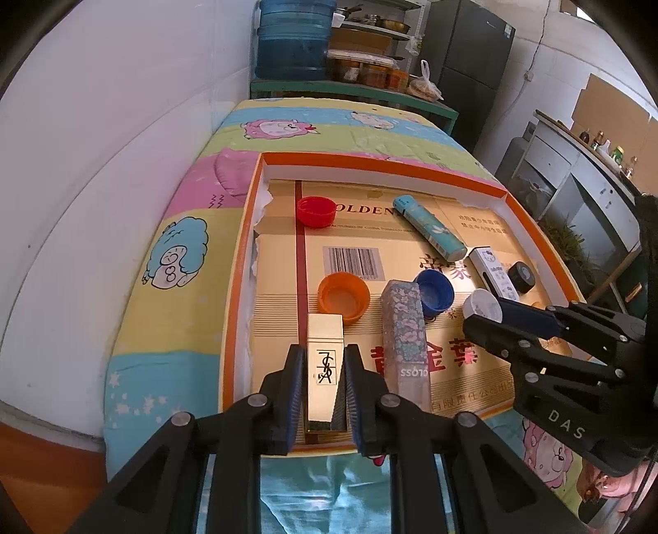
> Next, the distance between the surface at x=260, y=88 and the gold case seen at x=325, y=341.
90.4 centimetres
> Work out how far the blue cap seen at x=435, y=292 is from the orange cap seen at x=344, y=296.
6.3 centimetres
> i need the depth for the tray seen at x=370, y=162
22.2 centimetres
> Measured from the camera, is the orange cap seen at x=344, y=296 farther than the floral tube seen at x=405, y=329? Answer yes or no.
Yes
